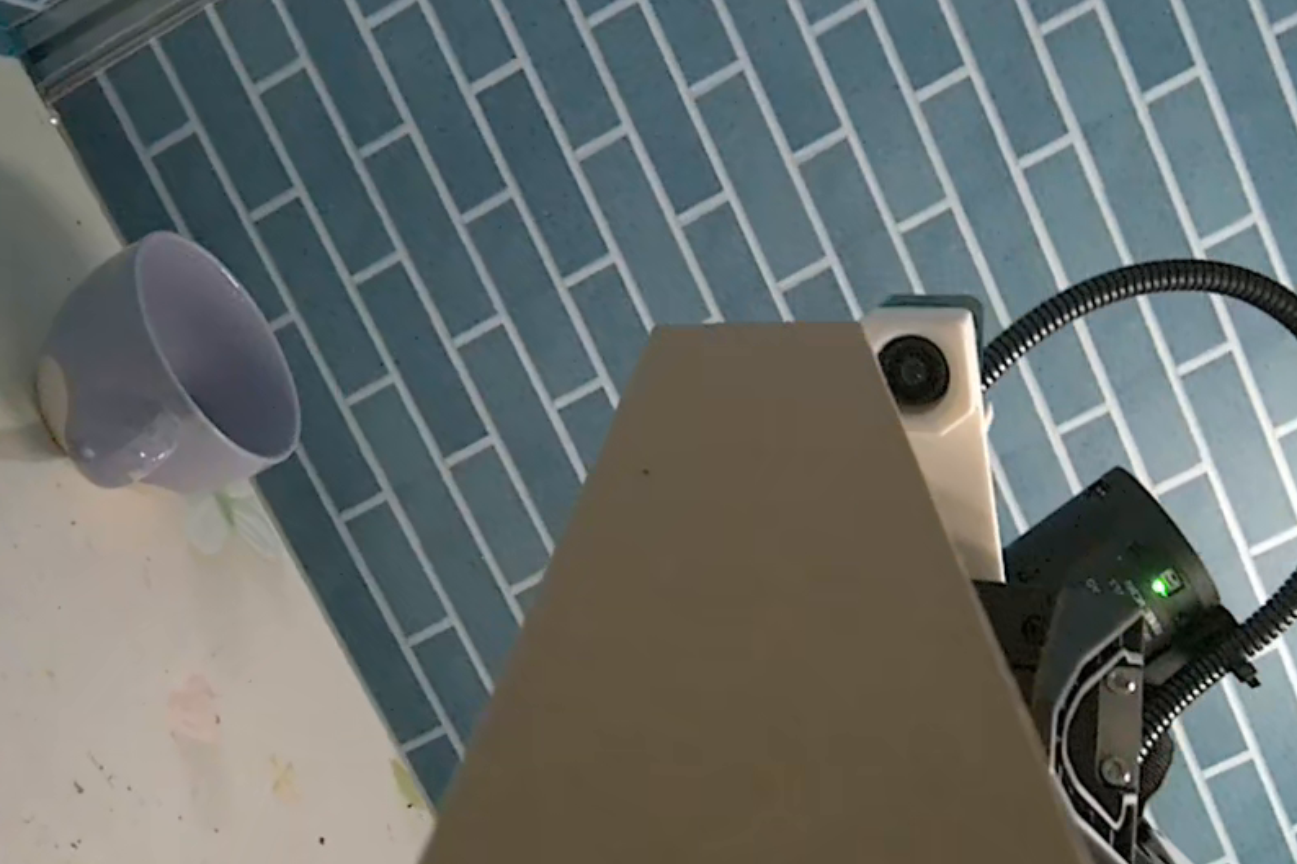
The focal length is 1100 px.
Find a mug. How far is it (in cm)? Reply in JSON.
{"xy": [159, 378], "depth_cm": 48.2}
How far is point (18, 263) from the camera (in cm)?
54.9
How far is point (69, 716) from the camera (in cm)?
45.5
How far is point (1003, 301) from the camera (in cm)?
71.0
